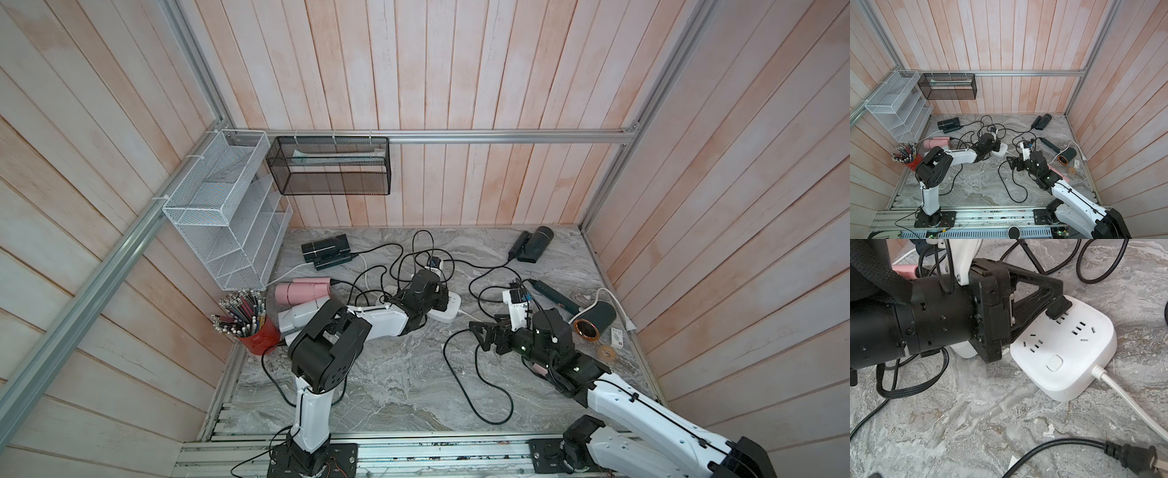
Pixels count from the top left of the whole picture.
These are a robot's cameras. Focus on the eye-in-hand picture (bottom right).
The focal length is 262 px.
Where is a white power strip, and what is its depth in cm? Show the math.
Pixel: (1063, 359)
Edges: (1033, 382), (1101, 312)
Size in pixels = √((1101 - 1033)² + (382 - 312)²) = 98 px
Actual size ≈ 10.0 cm
Depth = focal length · actual size / size in pixels = 262 · 10.0 / 98 = 26.7 cm
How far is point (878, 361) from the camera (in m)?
0.198
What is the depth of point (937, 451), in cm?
31.9
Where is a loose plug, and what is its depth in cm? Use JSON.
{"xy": [1137, 458], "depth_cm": 20.3}
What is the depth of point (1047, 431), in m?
0.270
